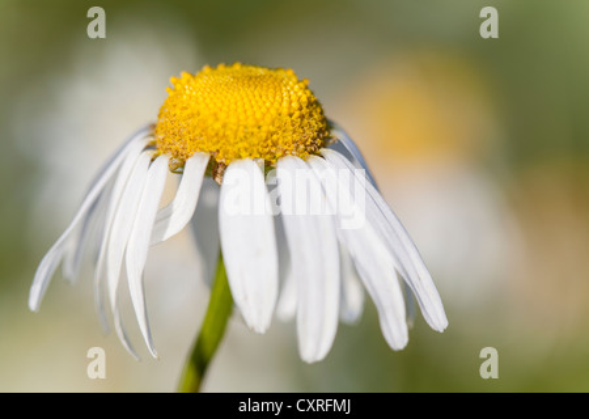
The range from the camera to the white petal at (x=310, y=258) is 8 cm.
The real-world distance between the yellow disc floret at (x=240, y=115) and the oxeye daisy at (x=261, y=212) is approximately 1 cm.
